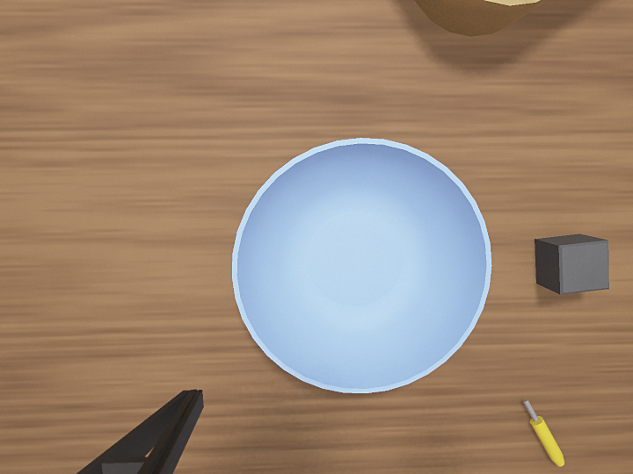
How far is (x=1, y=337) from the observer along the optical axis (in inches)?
11.97

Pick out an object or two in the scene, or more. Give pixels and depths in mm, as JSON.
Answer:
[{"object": "plug", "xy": [544, 435], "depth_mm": 320}, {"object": "cube", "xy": [572, 263], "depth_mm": 279}, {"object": "bowl", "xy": [361, 265], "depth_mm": 303}]

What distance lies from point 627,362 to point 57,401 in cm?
40.4

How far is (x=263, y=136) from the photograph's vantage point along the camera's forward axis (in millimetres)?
292

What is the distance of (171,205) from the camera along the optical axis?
0.972 ft

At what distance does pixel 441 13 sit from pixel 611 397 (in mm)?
293

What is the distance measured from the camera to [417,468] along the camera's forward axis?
12.97 inches

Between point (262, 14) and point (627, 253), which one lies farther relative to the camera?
point (627, 253)

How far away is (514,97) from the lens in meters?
0.29

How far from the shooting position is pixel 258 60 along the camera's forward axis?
0.29 meters

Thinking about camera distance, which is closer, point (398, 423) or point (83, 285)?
point (83, 285)

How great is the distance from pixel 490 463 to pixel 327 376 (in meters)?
0.15

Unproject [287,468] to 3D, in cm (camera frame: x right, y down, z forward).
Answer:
(-2.1, 16.8, 32.6)

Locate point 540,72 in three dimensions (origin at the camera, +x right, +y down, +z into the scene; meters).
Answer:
(0.146, -0.107, 0.293)

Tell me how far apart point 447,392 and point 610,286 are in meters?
0.14

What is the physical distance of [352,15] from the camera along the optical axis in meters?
0.28

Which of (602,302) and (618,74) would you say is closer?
(618,74)

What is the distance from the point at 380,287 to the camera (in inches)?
12.02
